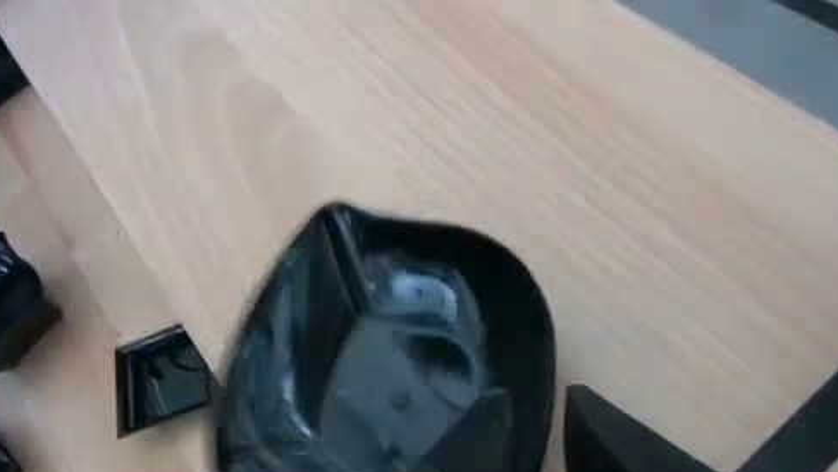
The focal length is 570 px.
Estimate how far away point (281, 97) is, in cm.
24.2
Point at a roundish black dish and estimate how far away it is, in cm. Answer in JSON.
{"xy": [396, 324], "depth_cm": 13.9}
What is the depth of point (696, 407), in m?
0.150
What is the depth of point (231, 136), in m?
0.238
